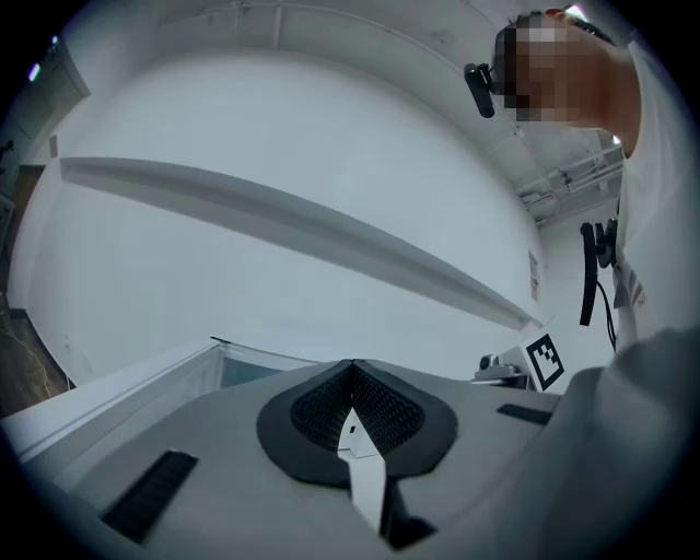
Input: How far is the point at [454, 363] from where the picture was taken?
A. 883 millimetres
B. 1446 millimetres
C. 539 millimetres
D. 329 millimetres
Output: A
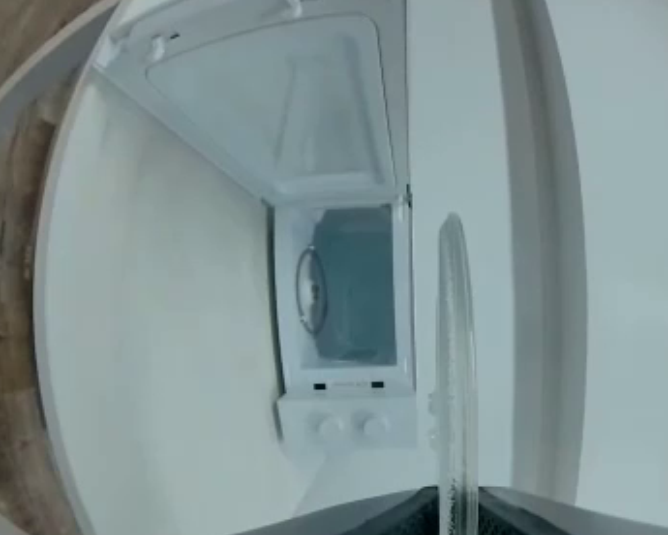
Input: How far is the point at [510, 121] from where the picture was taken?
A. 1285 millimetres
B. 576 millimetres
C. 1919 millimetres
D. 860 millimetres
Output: D
